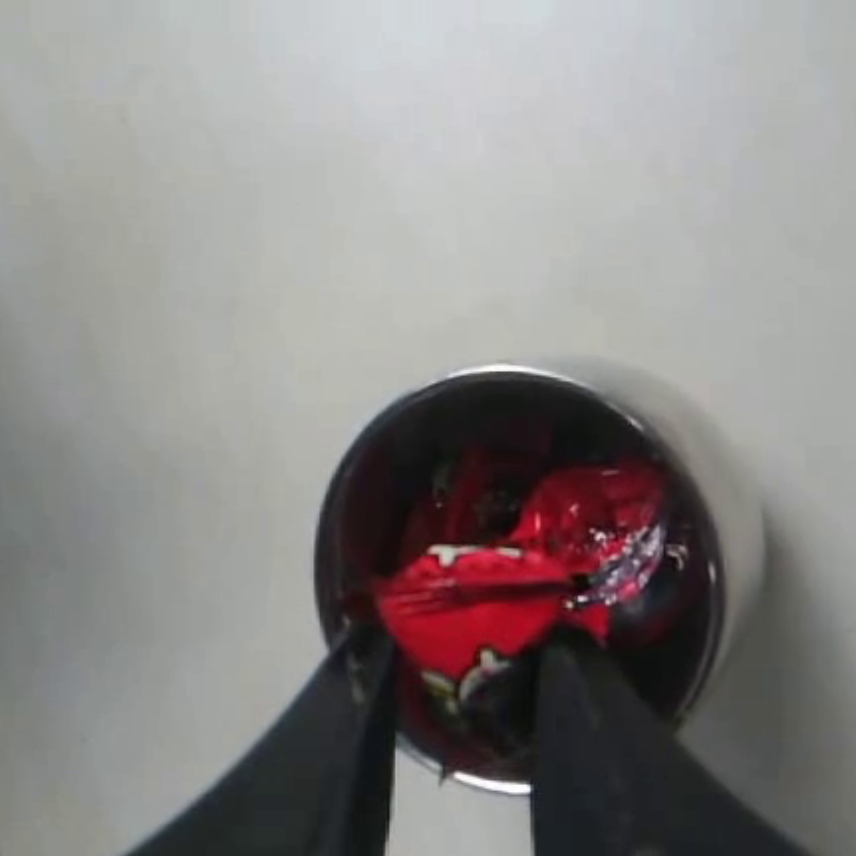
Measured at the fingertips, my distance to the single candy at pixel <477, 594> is 1.2cm.
